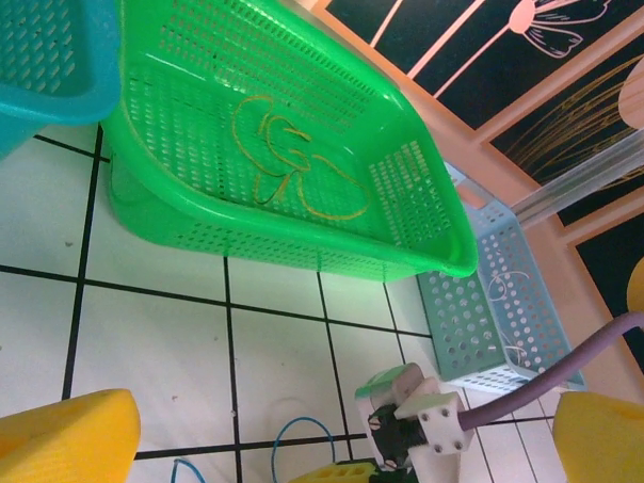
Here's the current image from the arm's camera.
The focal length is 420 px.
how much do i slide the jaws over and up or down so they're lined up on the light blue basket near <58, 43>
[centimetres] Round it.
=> Relative to where the gripper currently aims, the light blue basket near <58, 43> lies 15 cm left and 8 cm up.
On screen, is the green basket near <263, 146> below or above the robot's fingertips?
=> The green basket near <263, 146> appears above the robot's fingertips in the picture.
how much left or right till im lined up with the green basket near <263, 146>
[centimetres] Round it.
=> Taken left-right from the claw, the green basket near <263, 146> is located 8 cm left.
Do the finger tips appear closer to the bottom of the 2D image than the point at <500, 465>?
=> No.
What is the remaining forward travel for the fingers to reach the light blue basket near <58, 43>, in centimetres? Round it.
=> The axial distance from the jaws to the light blue basket near <58, 43> is 18 cm.
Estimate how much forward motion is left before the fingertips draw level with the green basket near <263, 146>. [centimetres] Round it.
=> The green basket near <263, 146> lies ahead of the gripper tips, along the gripper axis, by 37 cm.
